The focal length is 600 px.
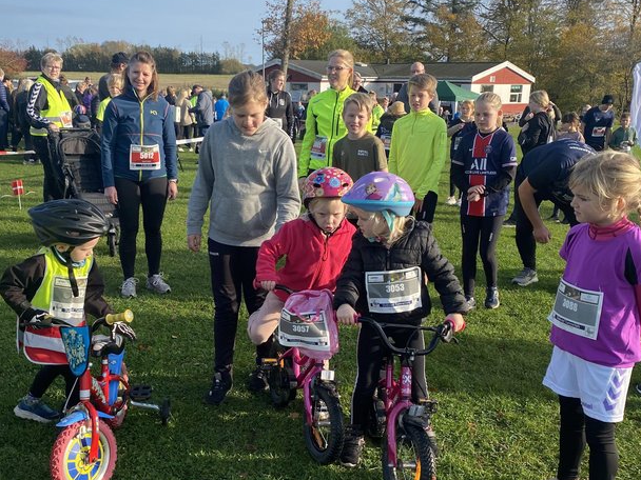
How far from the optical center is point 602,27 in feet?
156

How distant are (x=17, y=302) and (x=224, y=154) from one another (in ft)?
5.06

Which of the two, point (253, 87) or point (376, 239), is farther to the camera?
point (253, 87)

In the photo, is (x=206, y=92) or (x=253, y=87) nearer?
(x=253, y=87)

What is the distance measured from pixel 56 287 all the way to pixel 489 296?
4.26 m

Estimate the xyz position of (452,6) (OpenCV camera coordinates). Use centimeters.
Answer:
(1250, -2218, 5825)

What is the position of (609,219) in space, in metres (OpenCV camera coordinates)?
(1.26, -0.09, 2.70)

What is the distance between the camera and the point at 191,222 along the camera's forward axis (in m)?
4.01

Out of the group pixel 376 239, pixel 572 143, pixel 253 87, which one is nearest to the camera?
pixel 376 239

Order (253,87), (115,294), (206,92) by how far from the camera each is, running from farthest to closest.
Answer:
(206,92) > (115,294) > (253,87)

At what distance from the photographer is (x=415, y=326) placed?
293 cm

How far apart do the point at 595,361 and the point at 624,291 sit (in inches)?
13.4

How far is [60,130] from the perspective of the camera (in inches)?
289

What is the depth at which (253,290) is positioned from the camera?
4.01 m

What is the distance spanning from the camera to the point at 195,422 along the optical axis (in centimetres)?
369

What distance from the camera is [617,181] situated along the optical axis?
2632mm

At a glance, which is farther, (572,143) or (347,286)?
(572,143)

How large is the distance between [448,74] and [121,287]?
47.6m

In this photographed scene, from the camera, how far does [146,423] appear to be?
3629 millimetres

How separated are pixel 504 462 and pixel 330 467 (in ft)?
3.30

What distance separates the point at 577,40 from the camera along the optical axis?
153ft

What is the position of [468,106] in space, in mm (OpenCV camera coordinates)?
(2867, -2593, 11923)

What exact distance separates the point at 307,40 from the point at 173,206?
28.9m
